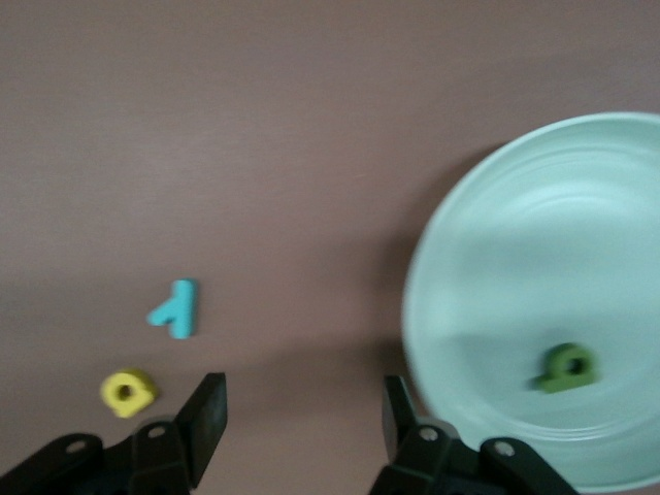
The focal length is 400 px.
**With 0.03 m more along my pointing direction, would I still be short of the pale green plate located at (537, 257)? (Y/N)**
Y

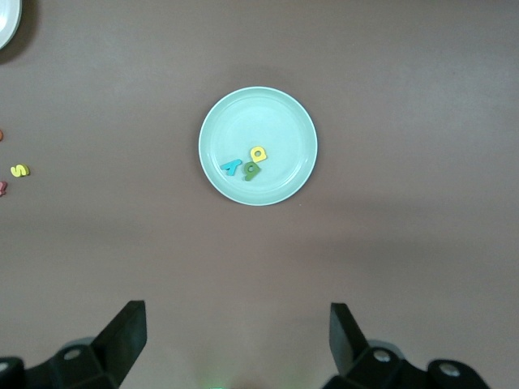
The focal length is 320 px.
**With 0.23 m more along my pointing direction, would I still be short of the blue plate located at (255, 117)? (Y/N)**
Y

